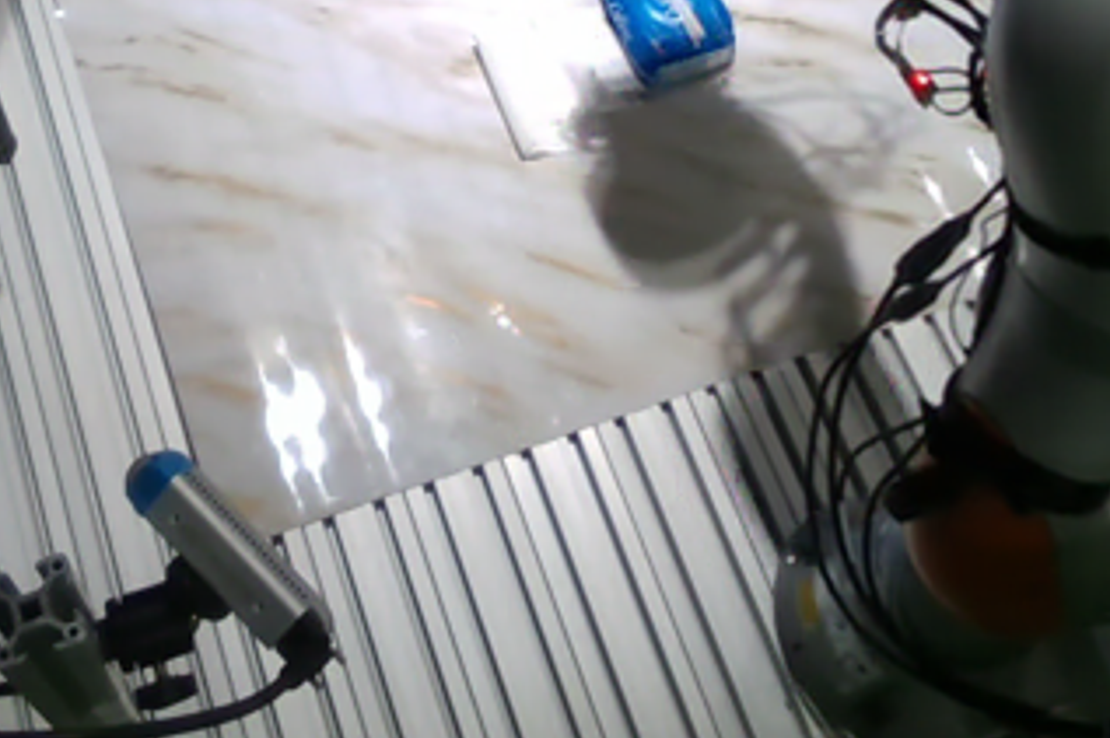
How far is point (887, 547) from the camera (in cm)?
101.1
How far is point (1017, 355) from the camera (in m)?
0.919
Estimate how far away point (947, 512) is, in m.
0.959
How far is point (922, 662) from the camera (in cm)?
115.1
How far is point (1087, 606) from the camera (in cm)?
95.4
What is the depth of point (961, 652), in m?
0.995
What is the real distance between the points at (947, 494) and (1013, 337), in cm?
11.0
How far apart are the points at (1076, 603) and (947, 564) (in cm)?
7.8
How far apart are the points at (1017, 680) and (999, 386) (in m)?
0.330
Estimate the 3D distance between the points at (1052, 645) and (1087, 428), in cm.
16.6
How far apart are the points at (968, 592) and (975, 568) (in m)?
0.019
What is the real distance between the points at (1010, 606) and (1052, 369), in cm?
16.1
